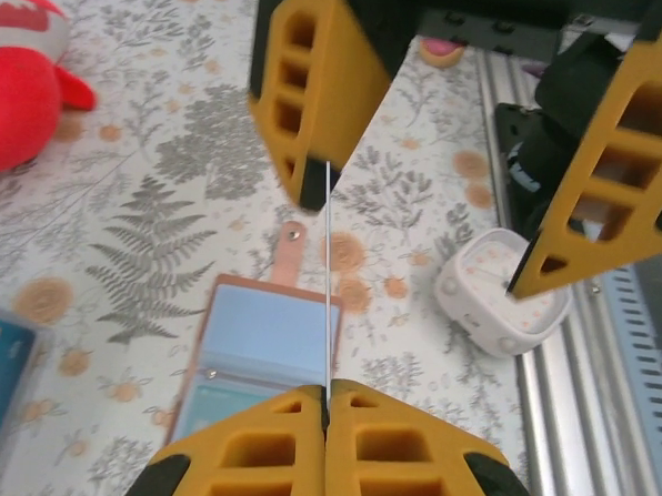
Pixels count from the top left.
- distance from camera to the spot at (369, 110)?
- 15.4 cm or so.
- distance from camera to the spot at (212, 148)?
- 42.1 cm or so.
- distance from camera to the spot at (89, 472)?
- 27.2 cm or so.
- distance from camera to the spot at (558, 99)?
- 35.5 cm or so.
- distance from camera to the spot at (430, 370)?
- 34.1 cm or so.
